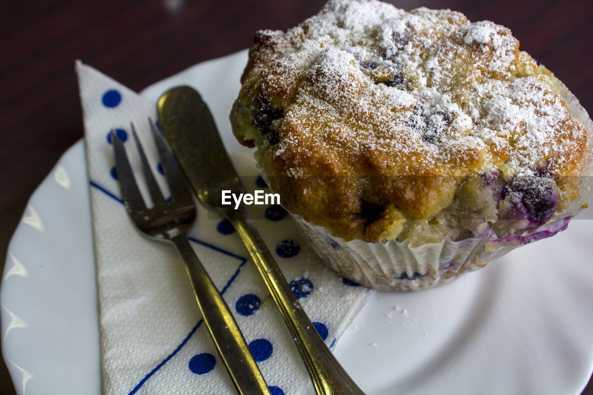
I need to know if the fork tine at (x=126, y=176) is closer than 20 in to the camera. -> Yes
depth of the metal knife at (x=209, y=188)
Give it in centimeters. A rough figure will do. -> Around 19 cm
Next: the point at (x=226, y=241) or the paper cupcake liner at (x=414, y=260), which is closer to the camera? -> The paper cupcake liner at (x=414, y=260)
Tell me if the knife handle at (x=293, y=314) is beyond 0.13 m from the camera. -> Yes
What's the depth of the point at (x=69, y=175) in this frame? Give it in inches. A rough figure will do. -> Around 8 in
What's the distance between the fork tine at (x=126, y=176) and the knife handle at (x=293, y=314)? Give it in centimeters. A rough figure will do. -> Around 8 cm
